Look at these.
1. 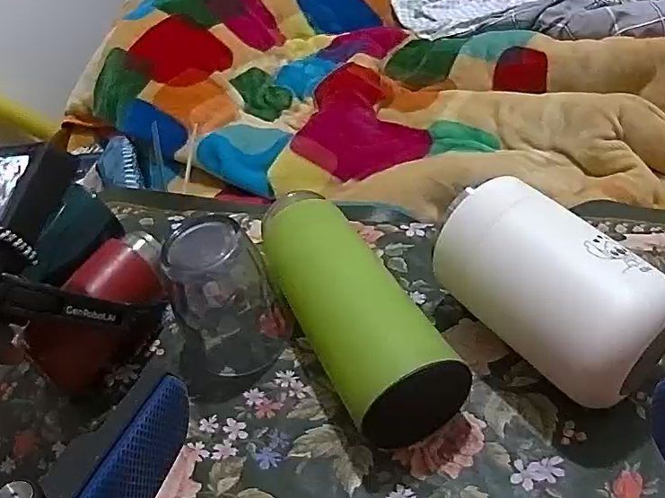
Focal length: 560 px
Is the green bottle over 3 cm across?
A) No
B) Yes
B
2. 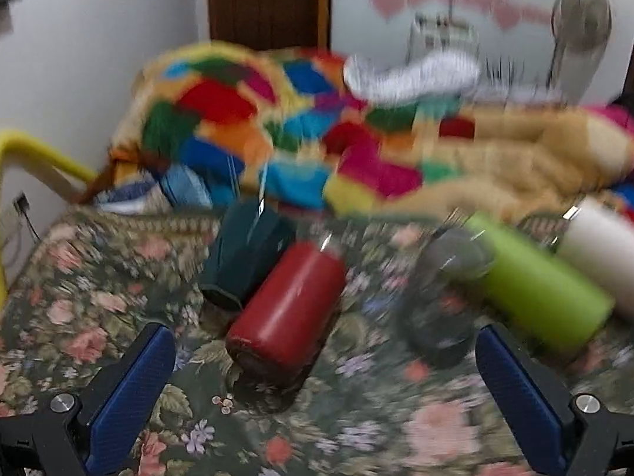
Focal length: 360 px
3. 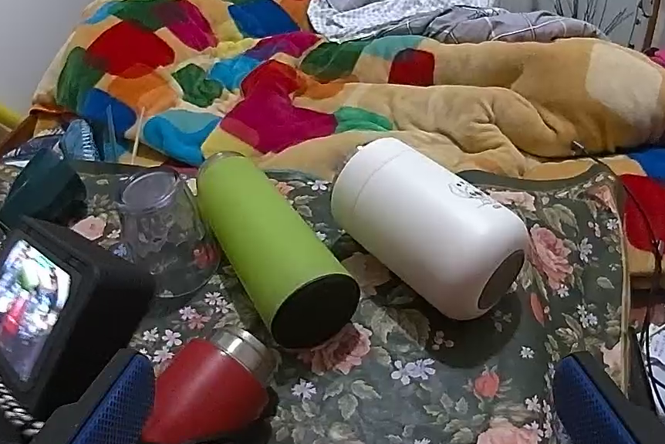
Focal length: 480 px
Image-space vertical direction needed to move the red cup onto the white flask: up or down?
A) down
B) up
B
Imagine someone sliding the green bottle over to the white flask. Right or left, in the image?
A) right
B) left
A
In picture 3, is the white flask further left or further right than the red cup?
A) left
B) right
B
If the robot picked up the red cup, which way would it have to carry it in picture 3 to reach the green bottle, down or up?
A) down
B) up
B
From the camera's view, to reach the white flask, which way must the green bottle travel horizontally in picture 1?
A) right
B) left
A
